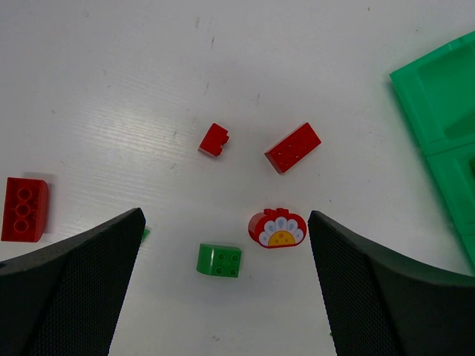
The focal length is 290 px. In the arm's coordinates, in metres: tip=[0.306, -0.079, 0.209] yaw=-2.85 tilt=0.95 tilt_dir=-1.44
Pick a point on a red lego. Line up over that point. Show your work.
Red lego: pixel (25, 211)
Where the gripper would land: (196, 203)
Error right in the image ≈ -0.173 m
Error up in the image ≈ -0.009 m
Image right, in the arm's axes = (cos(yaw), sin(yaw)) = (cos(-2.85), sin(-2.85)) = (-0.958, -0.287)
Image up, in the arm's axes = (-sin(yaw), cos(yaw)) = (0.287, -0.958)
Move = error right * image right + error up * image up = -0.173 * (-0.958, -0.287) + (-0.009) * (0.287, -0.958) = (0.163, 0.058) m
Goal = tip + move = (0.306, -0.079) + (0.163, 0.058) = (0.469, -0.021) m
Distance to move = sqrt(0.163^2 + 0.058^2) = 0.173 m
Already lined up (within 0.02 m)? 0.173 >= 0.02, so no
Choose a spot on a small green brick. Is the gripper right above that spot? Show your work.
Small green brick: pixel (220, 261)
Where the gripper would land: (196, 203)
Error right in the image ≈ 0.026 m
Error up in the image ≈ -0.065 m
Image right, in the arm's axes = (cos(yaw), sin(yaw)) = (cos(-2.85), sin(-2.85)) = (-0.958, -0.287)
Image up, in the arm's axes = (-sin(yaw), cos(yaw)) = (0.287, -0.958)
Move = error right * image right + error up * image up = 0.026 * (-0.958, -0.287) + (-0.065) * (0.287, -0.958) = (-0.044, 0.055) m
Goal = tip + move = (0.306, -0.079) + (-0.044, 0.055) = (0.262, -0.024) m
Distance to move = sqrt((-0.044)^2 + 0.055^2) = 0.070 m
Lined up (within 0.02 m)? 0.070 >= 0.02, so no
